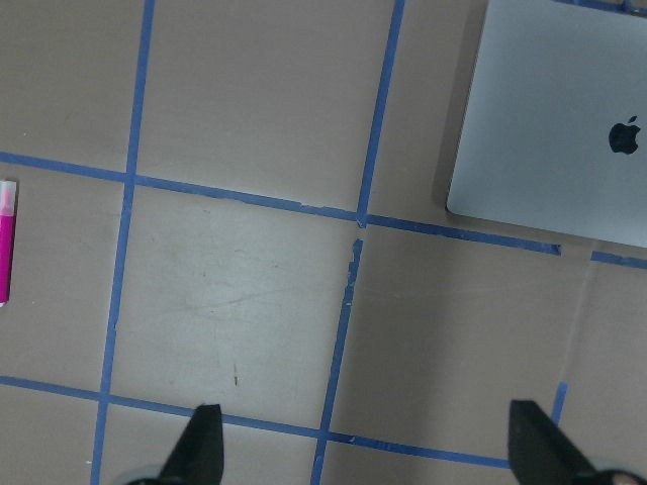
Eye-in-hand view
i need the depth for the surface at (x=474, y=277)

That's 19.0 inches.

Where along the depth axis is the surface at (x=424, y=75), counting from the camera?

18.1 inches from the camera.

Report the depth value at the pen at (x=5, y=244).

I'd estimate 19.1 inches.

Compute the norm of the vector from the pen at (x=5, y=244) to the surface at (x=113, y=404).

Approximately 8.0 inches.

